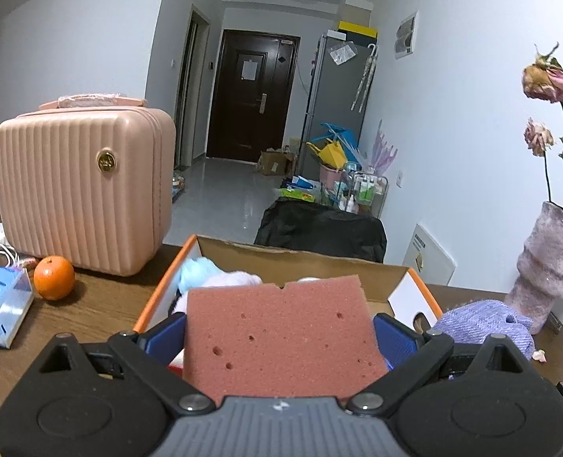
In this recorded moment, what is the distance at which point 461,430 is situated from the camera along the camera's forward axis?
0.041m

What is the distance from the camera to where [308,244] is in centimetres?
114.7

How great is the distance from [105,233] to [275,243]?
0.827m

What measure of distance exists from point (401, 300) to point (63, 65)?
3.230 meters

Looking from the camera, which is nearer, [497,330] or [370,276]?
[497,330]

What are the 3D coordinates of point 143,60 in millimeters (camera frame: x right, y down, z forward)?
(-1169, -1450, 2031)

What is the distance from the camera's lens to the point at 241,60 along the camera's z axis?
396.5 centimetres

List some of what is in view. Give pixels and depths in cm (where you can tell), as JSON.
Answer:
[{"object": "knitted lilac drawstring pouch", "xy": [482, 323], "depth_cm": 16.3}, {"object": "open orange-edged cardboard box", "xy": [415, 285], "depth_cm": 38.7}, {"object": "round orange fruit", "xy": [54, 277], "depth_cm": 29.3}, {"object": "sponge", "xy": [284, 335], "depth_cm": 13.4}, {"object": "ribbed pink hard-shell case", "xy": [82, 188], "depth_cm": 31.5}, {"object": "textured pale-mauve vase", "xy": [549, 272]}]

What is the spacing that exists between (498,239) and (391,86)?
1641 millimetres

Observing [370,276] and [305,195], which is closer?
[370,276]

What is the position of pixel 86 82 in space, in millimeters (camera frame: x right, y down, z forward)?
(-1796, -1376, 2048)

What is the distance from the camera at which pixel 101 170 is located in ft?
1.005

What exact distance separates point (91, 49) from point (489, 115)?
2.990 meters

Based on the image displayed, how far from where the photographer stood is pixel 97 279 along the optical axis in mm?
371

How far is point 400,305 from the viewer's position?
0.403 meters

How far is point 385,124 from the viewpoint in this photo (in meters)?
2.058

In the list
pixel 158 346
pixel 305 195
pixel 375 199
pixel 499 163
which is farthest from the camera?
pixel 305 195

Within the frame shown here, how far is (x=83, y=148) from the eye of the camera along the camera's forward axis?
0.294 metres
